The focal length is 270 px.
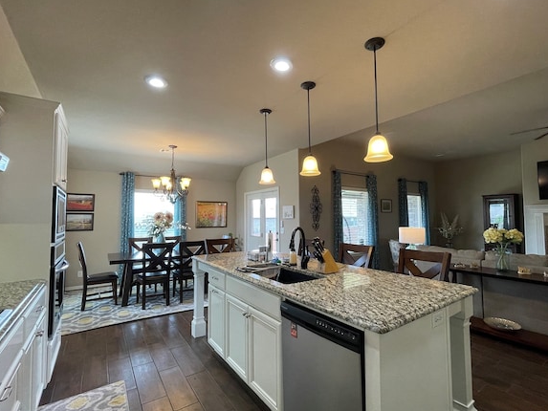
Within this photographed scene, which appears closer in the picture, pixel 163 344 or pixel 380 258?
pixel 163 344

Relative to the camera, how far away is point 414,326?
1274 mm

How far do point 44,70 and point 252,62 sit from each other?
176 cm

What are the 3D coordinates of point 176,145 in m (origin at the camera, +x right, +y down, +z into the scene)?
(-1.69, -1.04, 4.69)

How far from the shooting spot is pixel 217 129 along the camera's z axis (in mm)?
3866

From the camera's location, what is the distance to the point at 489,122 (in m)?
4.13

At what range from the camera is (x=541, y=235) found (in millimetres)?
4953

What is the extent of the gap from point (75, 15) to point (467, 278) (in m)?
4.42

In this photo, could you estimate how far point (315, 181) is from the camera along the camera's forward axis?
16.8 ft

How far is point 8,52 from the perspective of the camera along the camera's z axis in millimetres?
2022

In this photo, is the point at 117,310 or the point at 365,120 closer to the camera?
the point at 365,120

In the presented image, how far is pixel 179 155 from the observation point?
545 centimetres

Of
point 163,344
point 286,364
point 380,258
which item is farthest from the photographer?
point 380,258

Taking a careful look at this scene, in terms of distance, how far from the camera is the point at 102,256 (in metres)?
5.65

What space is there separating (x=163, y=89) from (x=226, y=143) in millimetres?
2014

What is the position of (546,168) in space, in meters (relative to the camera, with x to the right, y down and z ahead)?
(5.23, -0.71, 4.88)

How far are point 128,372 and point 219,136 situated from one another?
315 cm

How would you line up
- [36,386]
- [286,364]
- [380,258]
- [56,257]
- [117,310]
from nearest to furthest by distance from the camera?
1. [286,364]
2. [36,386]
3. [56,257]
4. [117,310]
5. [380,258]

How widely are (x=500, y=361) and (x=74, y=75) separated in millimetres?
4688

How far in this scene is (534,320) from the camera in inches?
106

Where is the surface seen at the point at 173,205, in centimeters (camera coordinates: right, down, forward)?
(-236, 1, 639)

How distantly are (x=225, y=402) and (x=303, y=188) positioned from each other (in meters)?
3.57

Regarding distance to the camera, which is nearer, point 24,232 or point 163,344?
point 24,232
